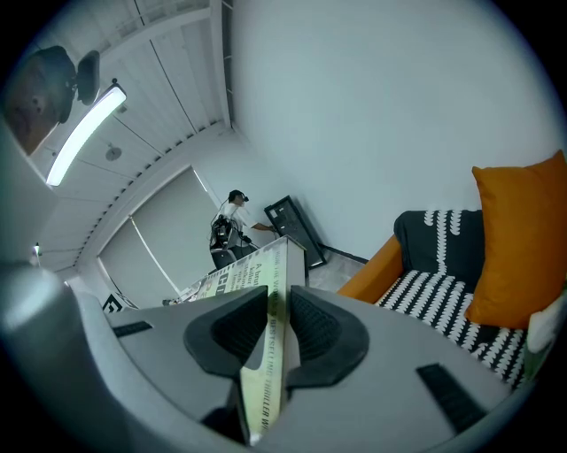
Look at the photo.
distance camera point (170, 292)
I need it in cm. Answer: 183.9 centimeters.
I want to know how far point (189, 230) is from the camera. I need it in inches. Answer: 72.8 inches.
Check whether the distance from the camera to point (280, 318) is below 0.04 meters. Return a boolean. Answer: False
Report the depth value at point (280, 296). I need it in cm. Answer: 10.8 centimeters.
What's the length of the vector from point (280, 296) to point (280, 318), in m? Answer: 0.018 meters.
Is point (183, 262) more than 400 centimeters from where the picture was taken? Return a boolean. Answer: False
